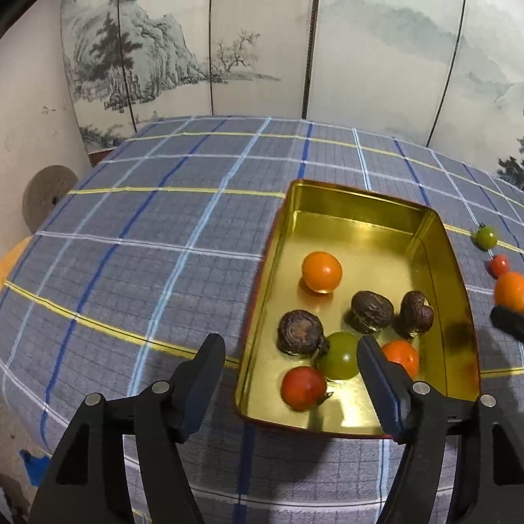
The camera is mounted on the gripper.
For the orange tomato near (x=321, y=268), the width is 3 cm.
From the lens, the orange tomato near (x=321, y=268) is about 21 cm away.
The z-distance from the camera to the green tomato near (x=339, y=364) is 16 cm.
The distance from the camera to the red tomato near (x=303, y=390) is 15 cm.
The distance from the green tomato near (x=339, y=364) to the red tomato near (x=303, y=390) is 3 cm.
